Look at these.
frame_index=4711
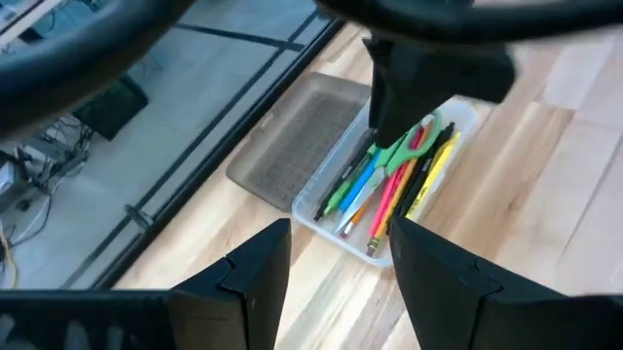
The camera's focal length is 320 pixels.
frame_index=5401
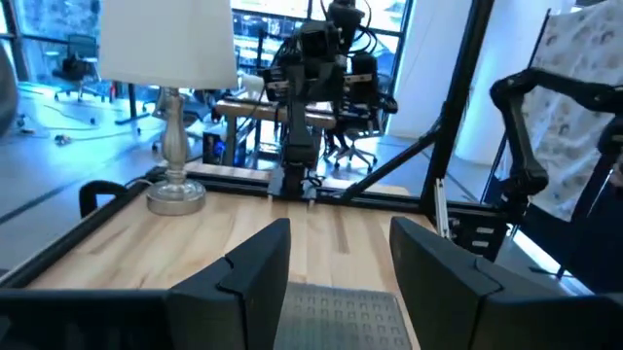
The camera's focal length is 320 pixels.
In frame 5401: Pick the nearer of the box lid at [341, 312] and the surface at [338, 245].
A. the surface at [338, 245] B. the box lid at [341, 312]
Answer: B
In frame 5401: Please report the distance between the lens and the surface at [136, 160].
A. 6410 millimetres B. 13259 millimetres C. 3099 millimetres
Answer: C
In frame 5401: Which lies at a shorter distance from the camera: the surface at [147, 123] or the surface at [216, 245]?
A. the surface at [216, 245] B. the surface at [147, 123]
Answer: A
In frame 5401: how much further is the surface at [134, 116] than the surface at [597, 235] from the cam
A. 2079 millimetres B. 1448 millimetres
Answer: A
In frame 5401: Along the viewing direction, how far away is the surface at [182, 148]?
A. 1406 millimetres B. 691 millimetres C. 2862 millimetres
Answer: B
